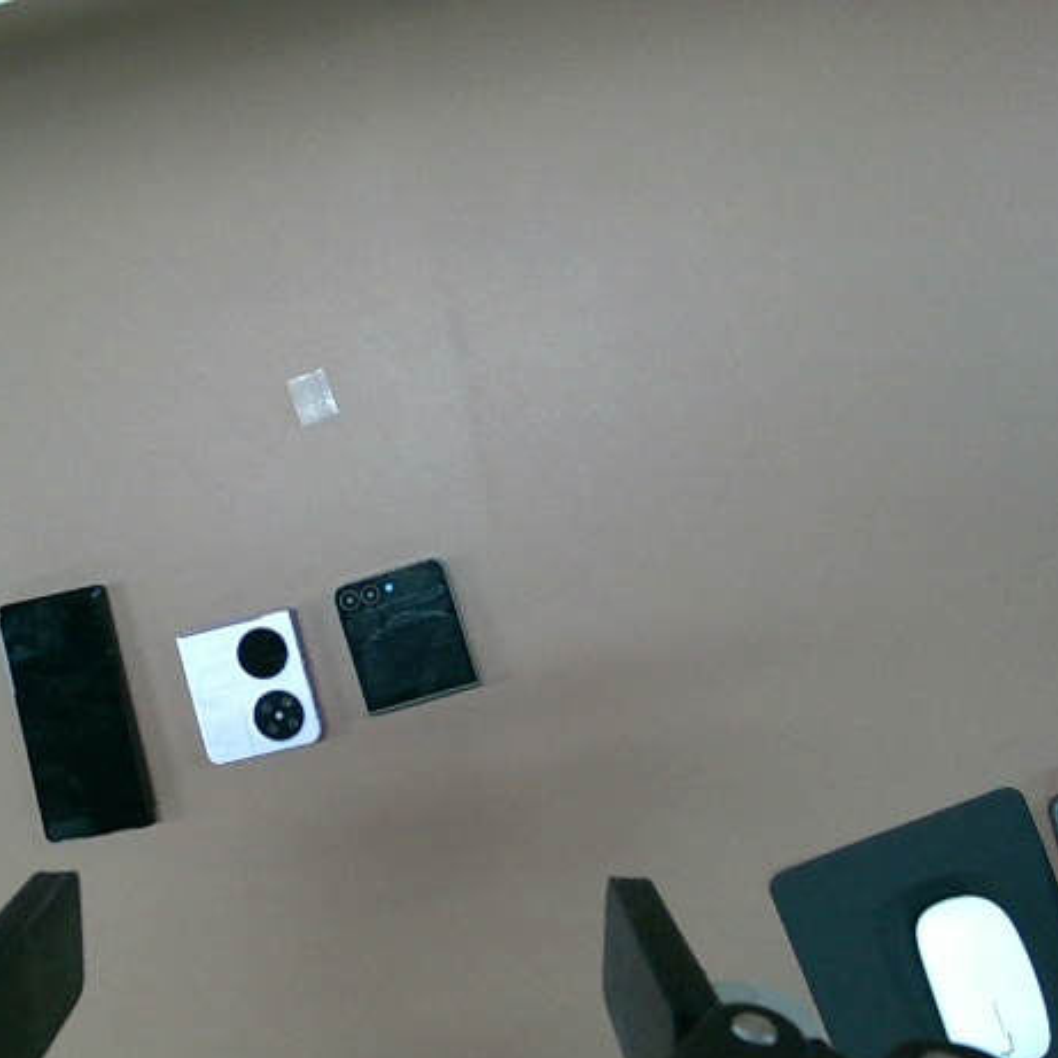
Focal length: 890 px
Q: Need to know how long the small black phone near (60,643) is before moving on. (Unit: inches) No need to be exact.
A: 6
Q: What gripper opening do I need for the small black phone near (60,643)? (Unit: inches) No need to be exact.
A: 3
